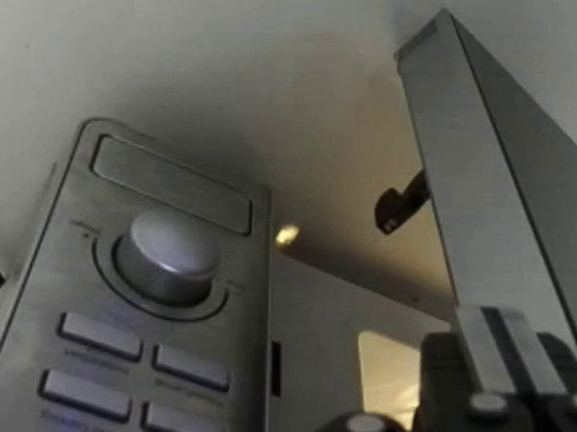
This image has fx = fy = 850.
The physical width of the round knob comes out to 3.0 cm.
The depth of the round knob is 25.6 cm.
